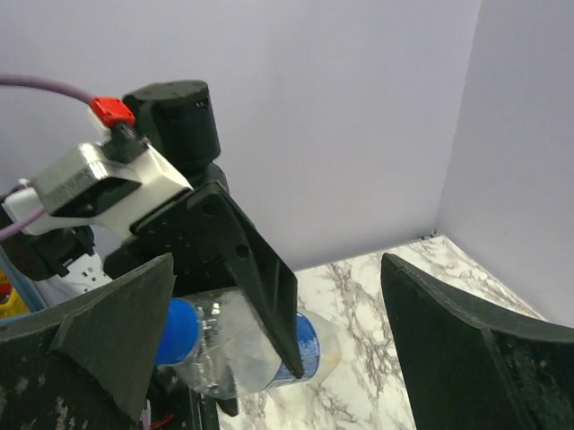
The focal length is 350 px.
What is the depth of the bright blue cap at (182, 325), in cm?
15.6
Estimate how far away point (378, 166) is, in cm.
87.6
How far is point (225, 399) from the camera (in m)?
0.204
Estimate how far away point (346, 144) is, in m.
0.813
